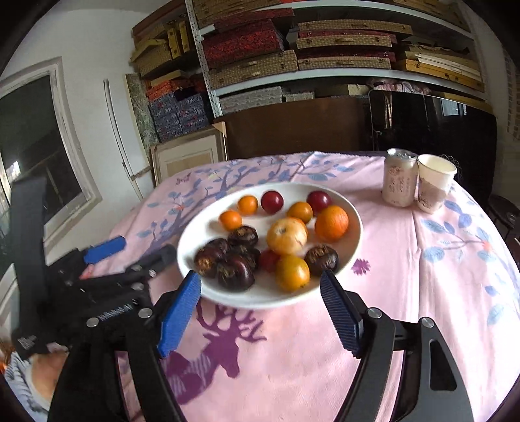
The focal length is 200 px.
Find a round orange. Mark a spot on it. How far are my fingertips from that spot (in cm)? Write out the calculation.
Where the fingertips would meet: pixel (262, 276), depth ≈ 12.9 cm
Round orange: pixel (331, 226), depth ≈ 23.6 cm
Forward = object depth - fingertip depth = 23.6 - 12.9 = 10.7 cm
Right of the fingertips ≈ 8.5 cm
Down from the fingertips ≈ -3.0 cm
Straight-line distance = sqrt(forward^2 + right^2 + down^2) = sqrt(10.7^2 + 8.5^2 + (-3.0)^2) = 14.0 cm
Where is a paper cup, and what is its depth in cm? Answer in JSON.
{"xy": [430, 179], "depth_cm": 22.1}
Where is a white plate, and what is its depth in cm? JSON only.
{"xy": [204, 227], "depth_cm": 32.7}
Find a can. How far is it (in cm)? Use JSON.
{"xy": [399, 179], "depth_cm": 26.3}
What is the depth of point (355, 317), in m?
0.071
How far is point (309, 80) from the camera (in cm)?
97.5
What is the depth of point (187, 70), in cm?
125.7
